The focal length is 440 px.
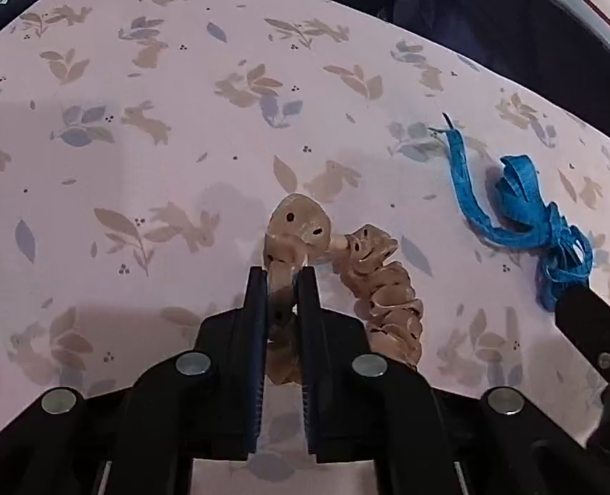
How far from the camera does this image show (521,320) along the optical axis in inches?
7.13

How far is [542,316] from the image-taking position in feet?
0.606

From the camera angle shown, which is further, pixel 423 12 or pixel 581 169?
pixel 423 12

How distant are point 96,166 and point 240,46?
0.106 metres

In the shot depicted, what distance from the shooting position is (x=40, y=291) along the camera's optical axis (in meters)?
0.150

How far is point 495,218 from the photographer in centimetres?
20.1

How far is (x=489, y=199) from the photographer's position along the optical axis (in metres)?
0.205

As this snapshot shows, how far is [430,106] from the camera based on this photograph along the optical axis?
0.226m

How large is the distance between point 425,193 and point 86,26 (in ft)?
0.692

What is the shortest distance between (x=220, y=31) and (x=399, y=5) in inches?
18.15

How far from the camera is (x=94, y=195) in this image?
17.1 centimetres

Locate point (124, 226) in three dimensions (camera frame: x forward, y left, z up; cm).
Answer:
(16.8, 7.3, 0.7)

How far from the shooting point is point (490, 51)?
520 mm

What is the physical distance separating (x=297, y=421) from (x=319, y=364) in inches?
2.74

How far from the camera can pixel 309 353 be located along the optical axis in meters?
0.095

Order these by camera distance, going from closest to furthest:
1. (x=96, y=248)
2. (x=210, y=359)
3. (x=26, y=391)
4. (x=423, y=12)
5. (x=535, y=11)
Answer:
(x=210, y=359), (x=26, y=391), (x=96, y=248), (x=535, y=11), (x=423, y=12)

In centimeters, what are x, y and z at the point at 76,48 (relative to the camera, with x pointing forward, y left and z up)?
(20.2, 12.8, 10.6)

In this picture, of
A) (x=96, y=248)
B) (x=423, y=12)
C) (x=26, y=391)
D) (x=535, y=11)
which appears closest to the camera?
(x=26, y=391)

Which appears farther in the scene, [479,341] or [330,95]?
[330,95]

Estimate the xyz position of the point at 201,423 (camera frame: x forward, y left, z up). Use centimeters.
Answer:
(7.5, 1.8, -3.3)

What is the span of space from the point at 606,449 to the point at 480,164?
15.4 centimetres

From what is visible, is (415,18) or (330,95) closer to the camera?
(330,95)

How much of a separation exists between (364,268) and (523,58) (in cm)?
49.3
